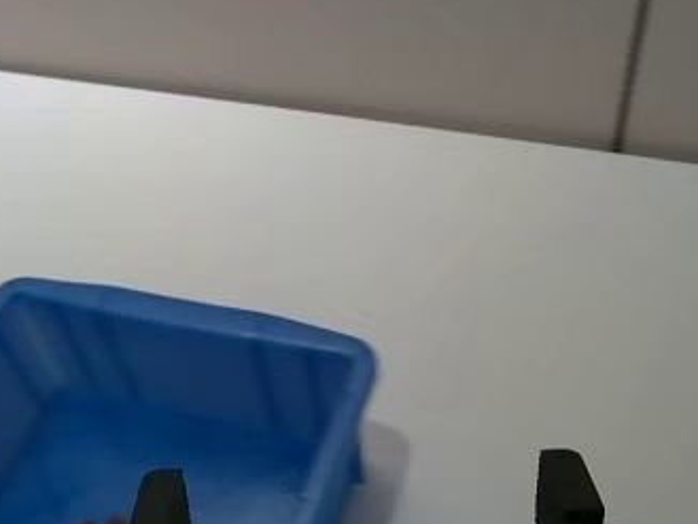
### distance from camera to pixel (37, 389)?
About 39.9 cm

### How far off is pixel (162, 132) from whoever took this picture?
About 56.8 cm

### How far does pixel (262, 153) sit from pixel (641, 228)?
About 23.8 cm

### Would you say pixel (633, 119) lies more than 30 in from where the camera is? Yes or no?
No

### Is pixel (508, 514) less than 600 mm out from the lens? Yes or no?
Yes

